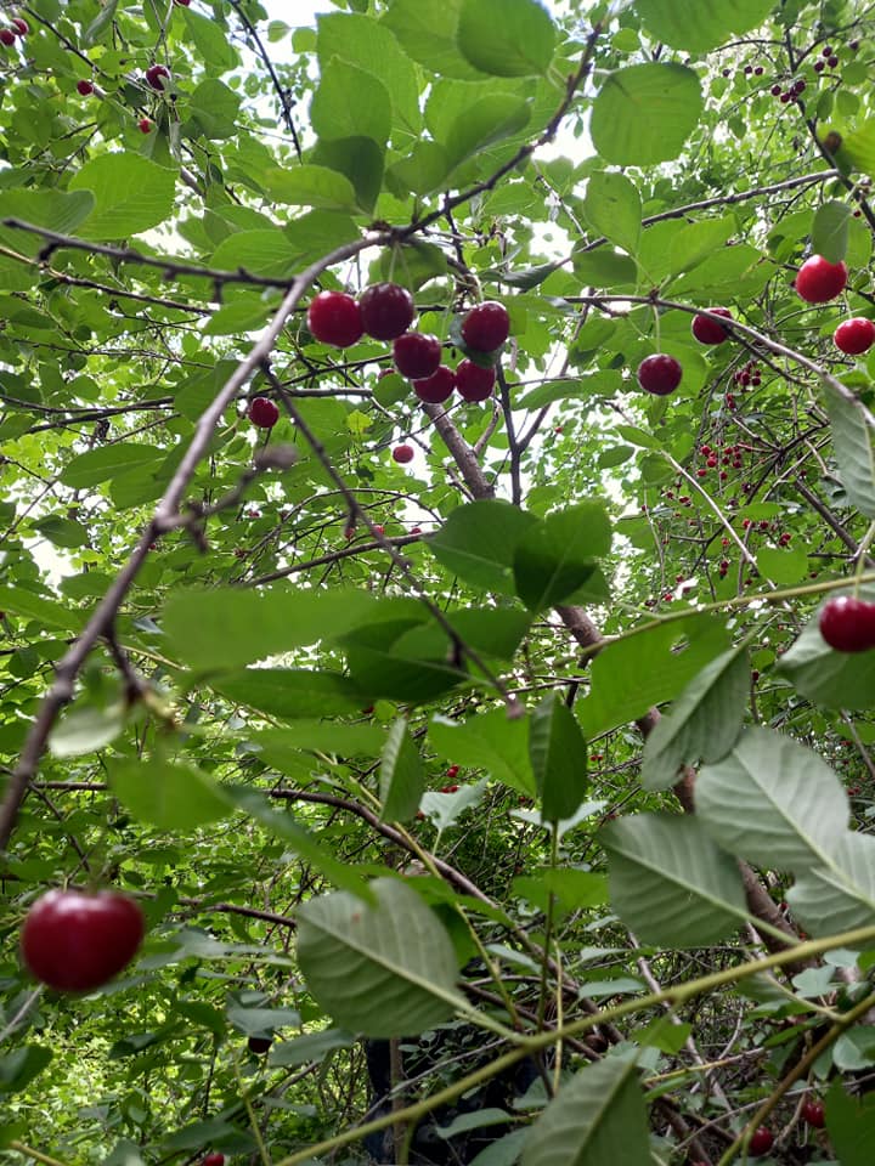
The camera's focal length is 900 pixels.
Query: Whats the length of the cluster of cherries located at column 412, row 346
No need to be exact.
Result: 6 centimetres
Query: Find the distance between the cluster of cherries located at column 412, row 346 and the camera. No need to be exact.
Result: 30 centimetres
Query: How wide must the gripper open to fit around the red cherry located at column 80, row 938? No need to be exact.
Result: 2 centimetres
